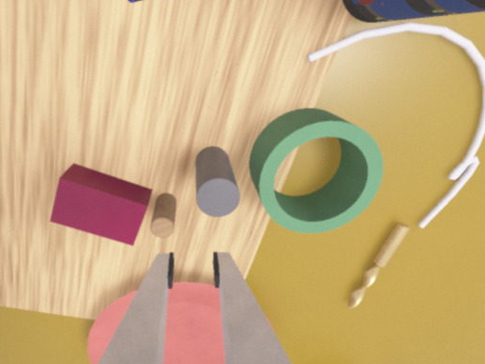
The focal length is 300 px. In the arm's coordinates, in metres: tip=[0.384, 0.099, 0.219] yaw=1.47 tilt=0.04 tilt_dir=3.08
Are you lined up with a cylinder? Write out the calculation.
Cylinder: at (215, 183)
Spot straight below the gripper: (193, 160)
Gap right in the image ≈ 0.016 m
Gap up in the image ≈ 0.011 m, ignoring height (the point only appears below the landing spot because of the viewpoint)
Image right, in the arm's axes = (cos(yaw), sin(yaw)) = (cos(1.47), sin(1.47)) = (0.101, 0.995)
Image up, in the arm's axes = (-sin(yaw), cos(yaw)) = (-0.995, 0.101)
Move = gap right × image right + gap up × image up = 0.016 × (0.101, 0.995) + 0.011 × (-0.995, 0.101) = (-0.009, 0.017) m
Target = tip + move = (0.384, 0.099) + (-0.009, 0.017) = (0.375, 0.116) m
Length of the move = √((-0.009)² + 0.017²) = 0.019 m
Lined up (within 0.02 m)? 0.019 < 0.02, so yes
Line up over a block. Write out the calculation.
Block: at (99, 204)
Spot straight below the gripper: (193, 160)
Gap right in the image ≈ -0.082 m
Gap up in the image ≈ -0.027 m
Image right, in the arm's axes = (cos(yaw), sin(yaw)) = (cos(1.47), sin(1.47)) = (0.101, 0.995)
Image up, in the arm's axes = (-sin(yaw), cos(yaw)) = (-0.995, 0.101)
Move = gap right × image right + gap up × image up = -0.082 × (0.101, 0.995) + (-0.027) × (-0.995, 0.101) = (0.019, -0.084) m
Target = tip + move = (0.384, 0.099) + (0.019, -0.084) = (0.403, 0.015) m
Length of the move = √(0.019² + (-0.084)²) = 0.086 m
Lined up already (within 0.02 m)? 0.086 ≥ 0.02, so no
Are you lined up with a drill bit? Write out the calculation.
Drill bit: at (379, 262)
Spot straight below the gripper: (193, 160)
Gap right in the image ≈ 0.204 m
Gap up in the image ≈ -0.114 m
Image right, in the arm's axes = (cos(yaw), sin(yaw)) = (cos(1.47), sin(1.47)) = (0.101, 0.995)
Image up, in the arm's axes = (-sin(yaw), cos(yaw)) = (-0.995, 0.101)
Move = gap right × image right + gap up × image up = 0.204 × (0.101, 0.995) + (-0.114) × (-0.995, 0.101) = (0.134, 0.191) m
Target = tip + move = (0.384, 0.099) + (0.134, 0.191) = (0.518, 0.290) m
Length of the move = √(0.134² + 0.191²) = 0.233 m
Lined up (within 0.02 m)? 0.233 ≥ 0.02, so no
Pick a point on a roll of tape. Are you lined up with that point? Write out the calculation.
Roll of tape: at (332, 195)
Spot straight below the gripper: (193, 160)
Gap right in the image ≈ 0.130 m
Gap up in the image ≈ -0.026 m
Image right, in the arm's axes = (cos(yaw), sin(yaw)) = (cos(1.47), sin(1.47)) = (0.101, 0.995)
Image up, in the arm's axes = (-sin(yaw), cos(yaw)) = (-0.995, 0.101)
Move = gap right × image right + gap up × image up = 0.130 × (0.101, 0.995) + (-0.026) × (-0.995, 0.101) = (0.039, 0.127) m
Target = tip + move = (0.384, 0.099) + (0.039, 0.127) = (0.423, 0.226) m
Length of the move = √(0.039² + 0.127²) = 0.133 m
Lined up (within 0.02 m)? 0.133 ≥ 0.02, so no
